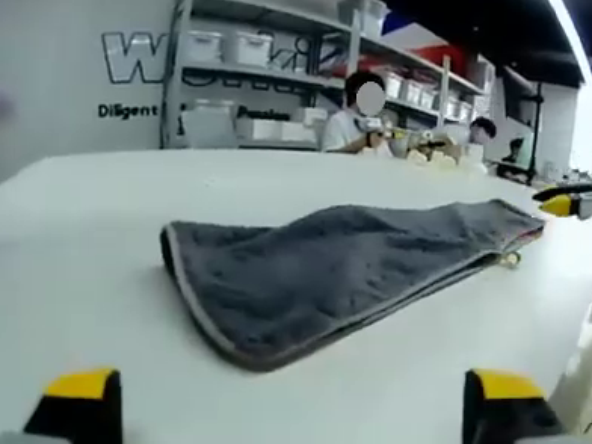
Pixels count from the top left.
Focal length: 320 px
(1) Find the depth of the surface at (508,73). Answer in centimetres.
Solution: 157.8 centimetres
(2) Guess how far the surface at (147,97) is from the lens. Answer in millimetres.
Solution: 2345 millimetres
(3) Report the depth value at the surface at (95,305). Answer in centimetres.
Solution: 19.7 centimetres
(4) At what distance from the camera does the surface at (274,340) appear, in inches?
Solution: 7.0 inches
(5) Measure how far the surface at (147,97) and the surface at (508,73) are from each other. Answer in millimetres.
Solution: 2767 millimetres
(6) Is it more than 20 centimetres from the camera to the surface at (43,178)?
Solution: yes
